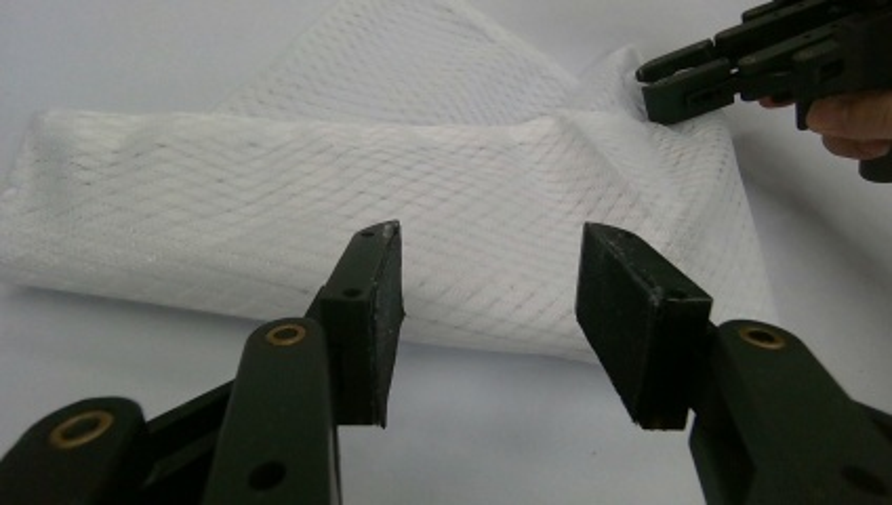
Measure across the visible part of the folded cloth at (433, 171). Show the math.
True span: about 31.5 cm
Opposite edges: (28, 126), (748, 206)
Apparent span = sqrt((748 - 28)^2 + (206 - 126)^2) = 724 px
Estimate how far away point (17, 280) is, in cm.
12.5
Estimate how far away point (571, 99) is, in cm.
24.5
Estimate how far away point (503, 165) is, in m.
0.20
